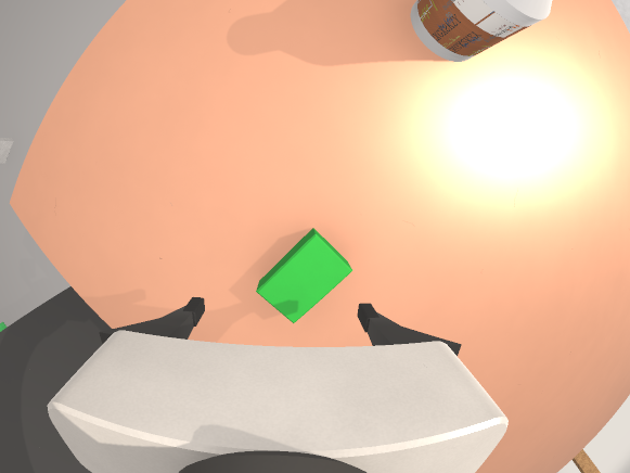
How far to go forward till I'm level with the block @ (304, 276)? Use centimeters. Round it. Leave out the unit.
4

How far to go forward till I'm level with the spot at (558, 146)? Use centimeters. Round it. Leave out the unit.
5

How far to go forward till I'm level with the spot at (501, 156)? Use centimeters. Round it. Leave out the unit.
5

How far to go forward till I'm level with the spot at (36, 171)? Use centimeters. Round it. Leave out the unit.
6

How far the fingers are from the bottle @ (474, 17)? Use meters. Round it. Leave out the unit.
0.21

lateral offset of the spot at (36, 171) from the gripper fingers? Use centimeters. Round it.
24 left

